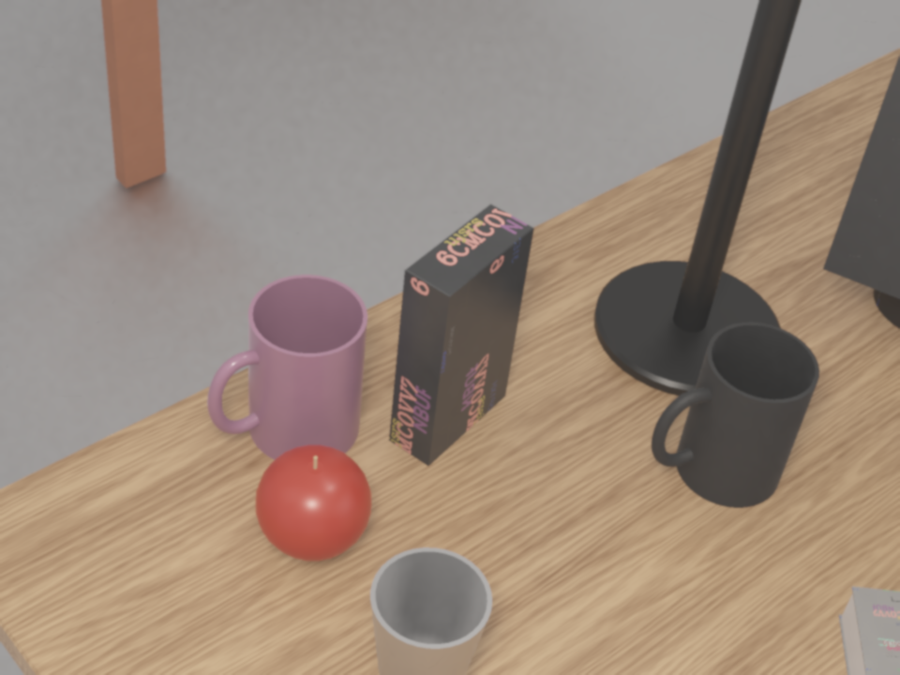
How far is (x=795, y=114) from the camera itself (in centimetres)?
143.9

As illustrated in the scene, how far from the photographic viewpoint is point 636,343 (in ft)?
3.832

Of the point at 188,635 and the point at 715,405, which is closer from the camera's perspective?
the point at 188,635

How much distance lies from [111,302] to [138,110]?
0.341m

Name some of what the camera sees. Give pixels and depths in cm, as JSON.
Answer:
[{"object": "mug", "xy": [298, 382], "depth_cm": 100.4}, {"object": "box", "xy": [457, 332], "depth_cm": 99.7}]

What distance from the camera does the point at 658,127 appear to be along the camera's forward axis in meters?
2.833

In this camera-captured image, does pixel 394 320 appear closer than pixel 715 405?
No

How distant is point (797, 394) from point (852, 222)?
0.144 m

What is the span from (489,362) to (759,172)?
427 millimetres

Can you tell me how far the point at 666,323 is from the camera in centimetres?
118.8

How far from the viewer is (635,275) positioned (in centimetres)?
122.7

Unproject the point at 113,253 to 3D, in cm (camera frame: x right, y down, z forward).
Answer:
(-55.3, -13.8, 243.7)

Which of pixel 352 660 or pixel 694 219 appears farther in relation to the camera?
pixel 694 219

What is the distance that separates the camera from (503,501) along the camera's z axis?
1.059 meters

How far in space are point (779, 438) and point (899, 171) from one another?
0.214 meters

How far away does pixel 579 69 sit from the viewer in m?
2.947

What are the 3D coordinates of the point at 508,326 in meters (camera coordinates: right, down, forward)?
(0.042, -0.008, 1.066)

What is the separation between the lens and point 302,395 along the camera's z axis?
101.3 cm
